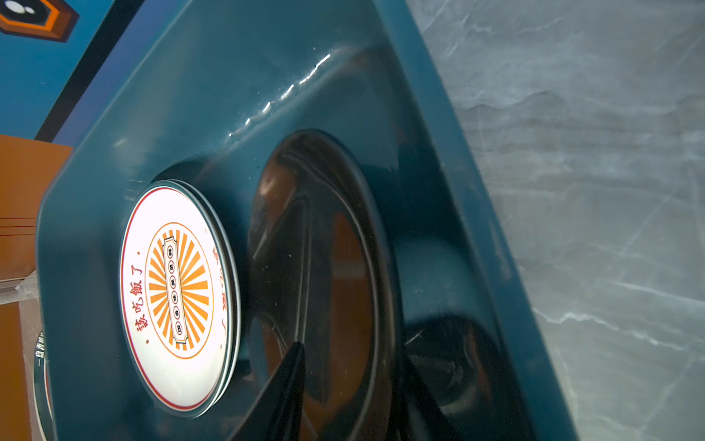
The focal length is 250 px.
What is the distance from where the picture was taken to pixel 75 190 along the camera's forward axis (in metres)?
0.213

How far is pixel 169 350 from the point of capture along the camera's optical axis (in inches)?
8.88

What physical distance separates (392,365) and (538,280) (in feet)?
0.270

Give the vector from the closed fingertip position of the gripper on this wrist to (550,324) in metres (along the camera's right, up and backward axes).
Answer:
(0.095, 0.004, -0.018)

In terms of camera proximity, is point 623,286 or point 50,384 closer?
point 623,286

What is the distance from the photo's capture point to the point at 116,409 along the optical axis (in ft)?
0.746

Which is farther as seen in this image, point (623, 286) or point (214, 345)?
point (214, 345)

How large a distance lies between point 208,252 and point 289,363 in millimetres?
143

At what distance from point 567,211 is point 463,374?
0.285ft

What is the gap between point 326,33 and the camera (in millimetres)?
137

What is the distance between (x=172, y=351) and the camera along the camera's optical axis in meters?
0.224

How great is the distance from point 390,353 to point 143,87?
7.42 inches

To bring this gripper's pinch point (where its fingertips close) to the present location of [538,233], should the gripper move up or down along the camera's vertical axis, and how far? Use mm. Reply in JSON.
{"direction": "up", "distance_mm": 42}

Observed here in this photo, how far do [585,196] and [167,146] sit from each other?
0.264 metres

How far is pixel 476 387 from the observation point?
0.121 metres

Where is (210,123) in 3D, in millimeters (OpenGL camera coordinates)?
(-98, 62, -182)

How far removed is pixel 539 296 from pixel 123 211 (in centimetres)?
35.0

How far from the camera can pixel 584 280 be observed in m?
0.106

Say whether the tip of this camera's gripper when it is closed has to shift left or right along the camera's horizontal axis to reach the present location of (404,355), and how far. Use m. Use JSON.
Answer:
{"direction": "right", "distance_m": 0.021}

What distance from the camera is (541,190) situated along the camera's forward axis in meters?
0.113

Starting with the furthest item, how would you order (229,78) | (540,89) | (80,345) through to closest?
(80,345) > (229,78) > (540,89)

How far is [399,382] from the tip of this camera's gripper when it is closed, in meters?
0.027

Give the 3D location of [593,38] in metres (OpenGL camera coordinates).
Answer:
(0.106, 0.070, -0.105)

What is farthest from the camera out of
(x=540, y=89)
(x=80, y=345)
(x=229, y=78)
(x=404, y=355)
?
(x=80, y=345)

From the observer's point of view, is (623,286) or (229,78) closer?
(623,286)

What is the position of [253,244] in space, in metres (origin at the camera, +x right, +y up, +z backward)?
(-0.062, -0.020, -0.170)

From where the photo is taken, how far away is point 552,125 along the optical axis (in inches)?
4.38
